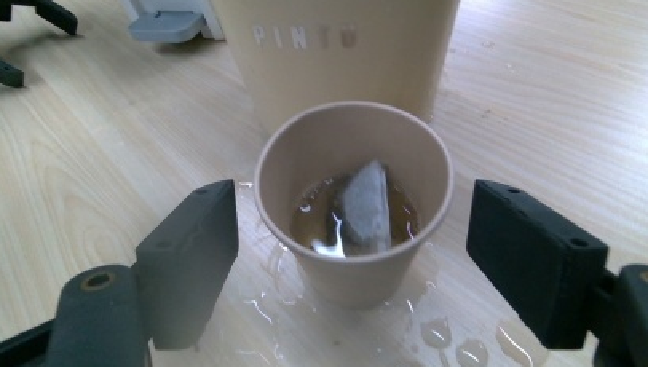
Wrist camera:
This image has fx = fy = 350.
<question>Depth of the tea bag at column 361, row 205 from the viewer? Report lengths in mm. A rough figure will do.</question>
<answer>~157 mm</answer>
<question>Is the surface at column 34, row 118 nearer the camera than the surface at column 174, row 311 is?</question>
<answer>No</answer>
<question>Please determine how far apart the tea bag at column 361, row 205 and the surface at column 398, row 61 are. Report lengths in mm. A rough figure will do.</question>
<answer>~75 mm</answer>
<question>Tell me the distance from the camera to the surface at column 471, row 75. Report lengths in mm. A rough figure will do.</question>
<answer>~278 mm</answer>
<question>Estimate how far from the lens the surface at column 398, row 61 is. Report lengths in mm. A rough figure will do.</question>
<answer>~173 mm</answer>
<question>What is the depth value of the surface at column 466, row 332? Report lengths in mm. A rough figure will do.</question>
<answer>~165 mm</answer>
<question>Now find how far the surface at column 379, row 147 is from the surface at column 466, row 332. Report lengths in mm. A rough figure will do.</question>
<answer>~98 mm</answer>
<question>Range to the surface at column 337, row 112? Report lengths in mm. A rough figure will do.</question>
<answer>~151 mm</answer>
